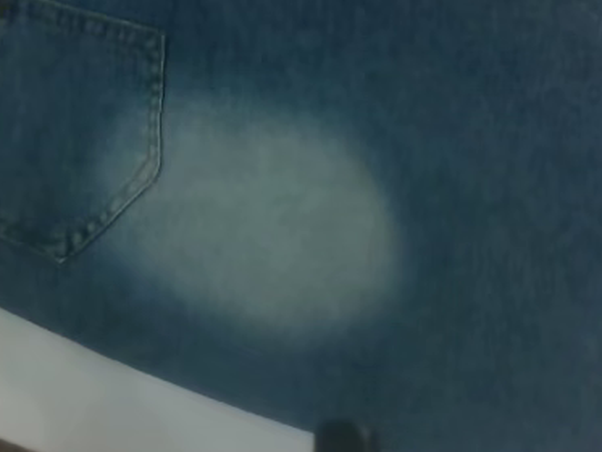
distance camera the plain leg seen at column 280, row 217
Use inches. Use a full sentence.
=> The camera sees the plain leg seen at column 280, row 217 at a depth of 18.8 in.
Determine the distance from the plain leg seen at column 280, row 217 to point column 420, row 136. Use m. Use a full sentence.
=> A string stretched from the plain leg seen at column 280, row 217 to point column 420, row 136 would measure 0.077 m.
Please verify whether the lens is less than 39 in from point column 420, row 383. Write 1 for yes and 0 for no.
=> 1
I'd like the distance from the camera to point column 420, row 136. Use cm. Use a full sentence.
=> Along the camera's viewing axis, point column 420, row 136 is 46.8 cm out.
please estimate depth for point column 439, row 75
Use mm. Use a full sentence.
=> Along the camera's viewing axis, point column 439, row 75 is 473 mm out.
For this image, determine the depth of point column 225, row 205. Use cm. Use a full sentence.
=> Looking through the camera, point column 225, row 205 is about 48.7 cm away.
